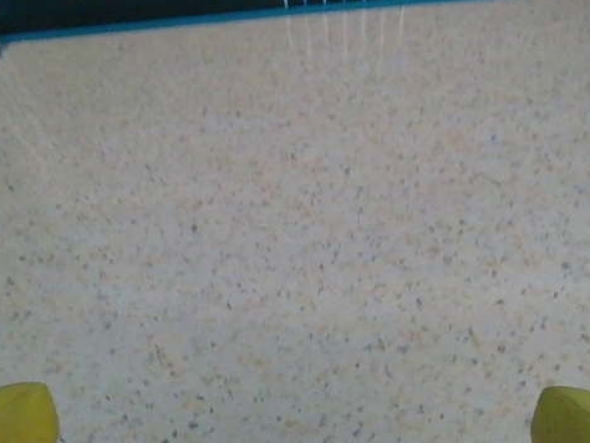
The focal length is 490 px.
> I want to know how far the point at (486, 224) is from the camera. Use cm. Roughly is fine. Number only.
25
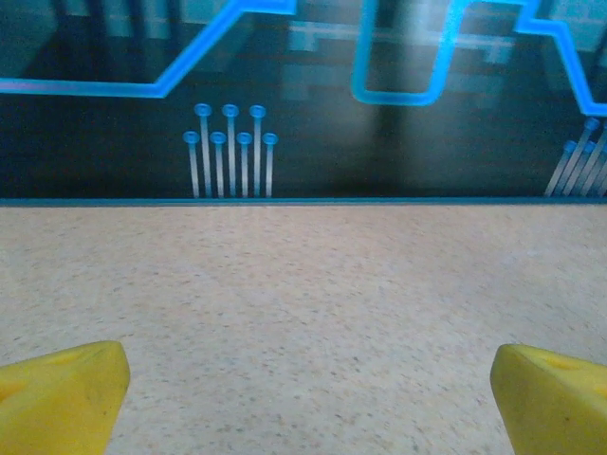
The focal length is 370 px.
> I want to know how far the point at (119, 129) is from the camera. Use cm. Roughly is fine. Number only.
50
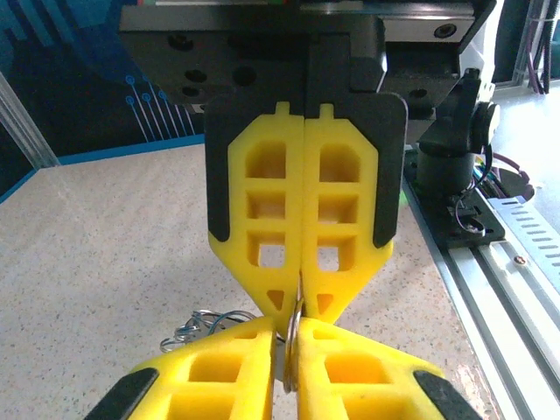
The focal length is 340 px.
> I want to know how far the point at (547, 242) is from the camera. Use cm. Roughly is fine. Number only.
34
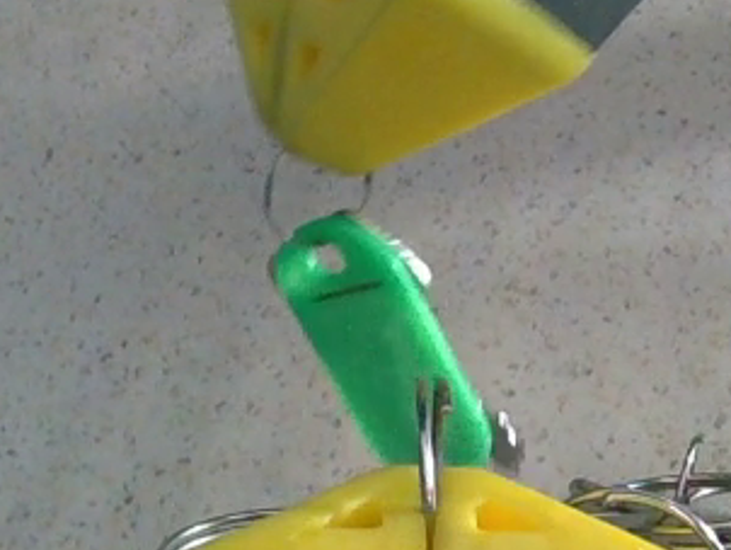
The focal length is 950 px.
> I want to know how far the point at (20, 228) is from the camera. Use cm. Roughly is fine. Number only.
40
